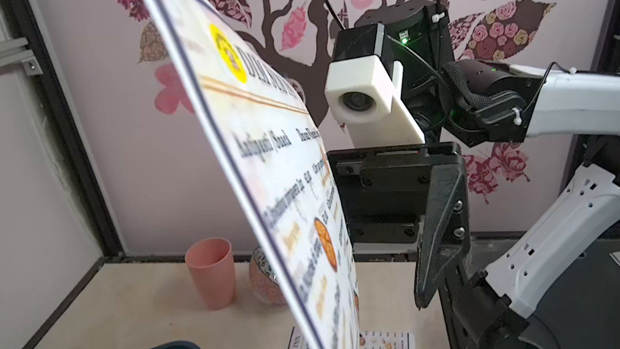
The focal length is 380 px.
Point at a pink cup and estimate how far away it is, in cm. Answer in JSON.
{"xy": [210, 261], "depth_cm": 72.0}
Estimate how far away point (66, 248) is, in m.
0.80
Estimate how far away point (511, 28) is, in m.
0.68
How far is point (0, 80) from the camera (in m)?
0.67
